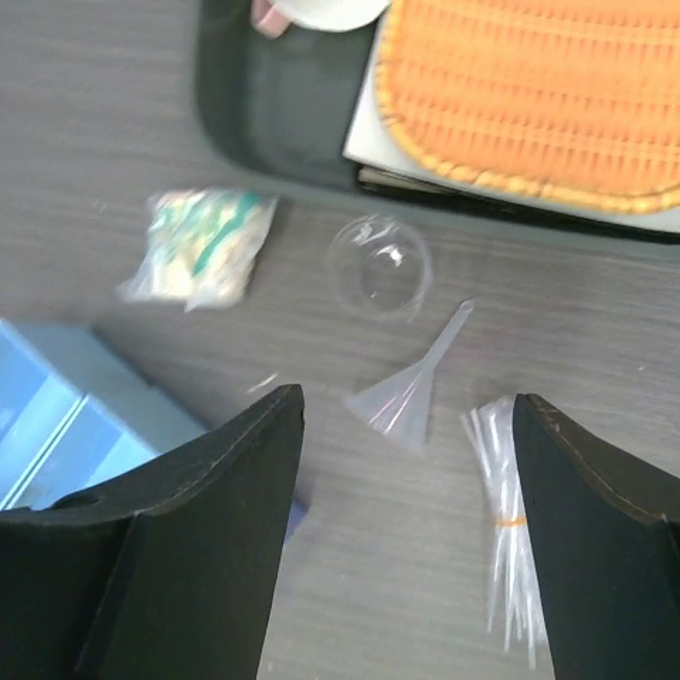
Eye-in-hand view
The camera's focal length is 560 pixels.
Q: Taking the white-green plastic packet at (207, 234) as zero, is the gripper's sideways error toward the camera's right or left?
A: right
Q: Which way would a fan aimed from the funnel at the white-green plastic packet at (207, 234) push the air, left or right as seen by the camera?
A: left
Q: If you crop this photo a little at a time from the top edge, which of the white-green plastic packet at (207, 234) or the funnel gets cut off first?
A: the white-green plastic packet
